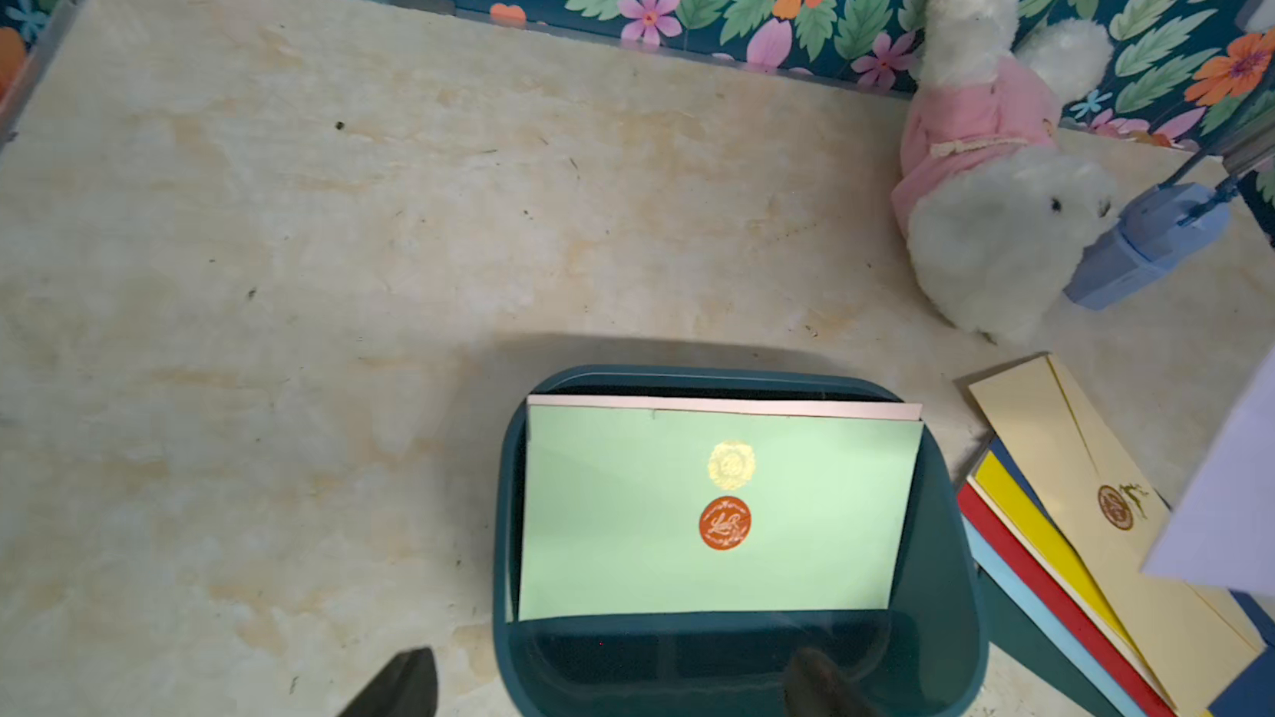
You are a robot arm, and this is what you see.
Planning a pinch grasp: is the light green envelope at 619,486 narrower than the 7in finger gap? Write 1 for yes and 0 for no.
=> 1
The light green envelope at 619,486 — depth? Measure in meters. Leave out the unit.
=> 0.25
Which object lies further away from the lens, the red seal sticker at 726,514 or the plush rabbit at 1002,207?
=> plush rabbit
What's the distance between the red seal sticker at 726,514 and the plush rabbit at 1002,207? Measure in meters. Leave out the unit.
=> 0.27
